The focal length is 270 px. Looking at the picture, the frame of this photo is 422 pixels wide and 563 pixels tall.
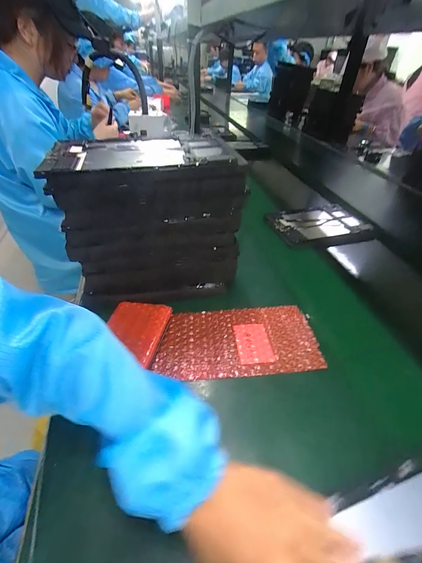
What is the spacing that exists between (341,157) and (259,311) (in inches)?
49.12

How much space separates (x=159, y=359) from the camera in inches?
15.03

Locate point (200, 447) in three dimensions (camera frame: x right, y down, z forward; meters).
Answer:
(-0.008, 0.137, 0.222)

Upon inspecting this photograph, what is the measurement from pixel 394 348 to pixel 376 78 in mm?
1610

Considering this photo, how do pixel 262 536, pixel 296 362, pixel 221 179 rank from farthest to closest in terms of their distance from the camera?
pixel 296 362, pixel 221 179, pixel 262 536

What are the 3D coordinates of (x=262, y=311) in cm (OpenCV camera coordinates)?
(8.6, 4.9, 44.8)

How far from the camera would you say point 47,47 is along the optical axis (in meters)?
0.678

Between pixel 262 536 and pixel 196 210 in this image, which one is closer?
pixel 262 536

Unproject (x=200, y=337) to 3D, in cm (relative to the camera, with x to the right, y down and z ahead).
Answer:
(-1.5, 8.5, 41.1)

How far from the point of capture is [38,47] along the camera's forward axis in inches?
27.20

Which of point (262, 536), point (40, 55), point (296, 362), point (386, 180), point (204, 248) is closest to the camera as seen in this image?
point (262, 536)

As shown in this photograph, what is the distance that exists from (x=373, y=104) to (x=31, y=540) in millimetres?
2050

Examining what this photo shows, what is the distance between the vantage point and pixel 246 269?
535 millimetres

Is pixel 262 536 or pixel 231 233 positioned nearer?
pixel 262 536

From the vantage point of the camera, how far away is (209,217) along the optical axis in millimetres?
379

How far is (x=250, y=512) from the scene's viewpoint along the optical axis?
198 millimetres

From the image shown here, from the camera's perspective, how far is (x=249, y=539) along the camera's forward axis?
0.189 metres

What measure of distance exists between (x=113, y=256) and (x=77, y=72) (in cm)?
141.5

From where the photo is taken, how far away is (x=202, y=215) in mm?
375

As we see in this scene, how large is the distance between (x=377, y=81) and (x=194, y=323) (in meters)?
1.692

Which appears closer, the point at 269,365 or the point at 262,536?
the point at 262,536

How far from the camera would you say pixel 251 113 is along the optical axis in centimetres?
203.7

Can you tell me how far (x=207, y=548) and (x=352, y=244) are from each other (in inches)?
25.07
